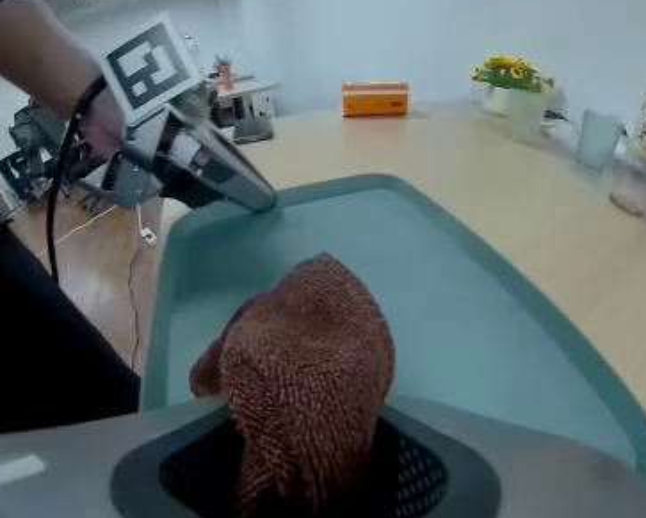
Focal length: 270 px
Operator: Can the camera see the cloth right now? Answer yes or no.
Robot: yes
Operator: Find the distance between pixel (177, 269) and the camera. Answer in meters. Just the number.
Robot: 0.210
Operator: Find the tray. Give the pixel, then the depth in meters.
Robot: (456, 299), 0.176m
